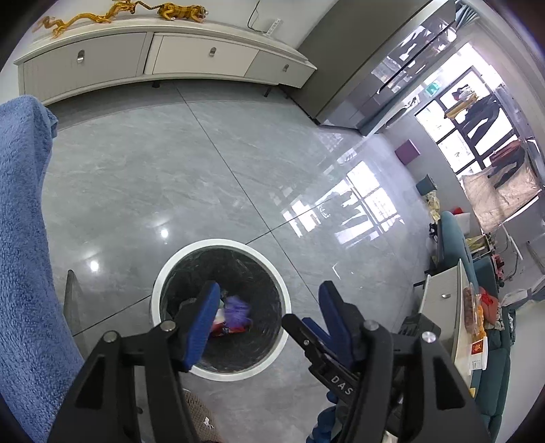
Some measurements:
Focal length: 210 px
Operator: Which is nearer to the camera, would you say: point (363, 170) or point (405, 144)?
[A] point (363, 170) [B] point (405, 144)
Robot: A
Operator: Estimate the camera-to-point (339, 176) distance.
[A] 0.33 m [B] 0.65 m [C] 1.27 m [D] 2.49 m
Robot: C
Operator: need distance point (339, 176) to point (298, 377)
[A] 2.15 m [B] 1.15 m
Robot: B
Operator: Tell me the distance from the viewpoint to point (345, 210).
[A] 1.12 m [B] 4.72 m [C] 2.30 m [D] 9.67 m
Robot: A
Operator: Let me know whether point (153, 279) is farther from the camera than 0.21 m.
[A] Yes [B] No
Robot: A
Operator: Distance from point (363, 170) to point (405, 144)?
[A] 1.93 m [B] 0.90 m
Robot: A
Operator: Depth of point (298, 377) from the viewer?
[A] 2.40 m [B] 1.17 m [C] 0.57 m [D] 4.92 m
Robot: C
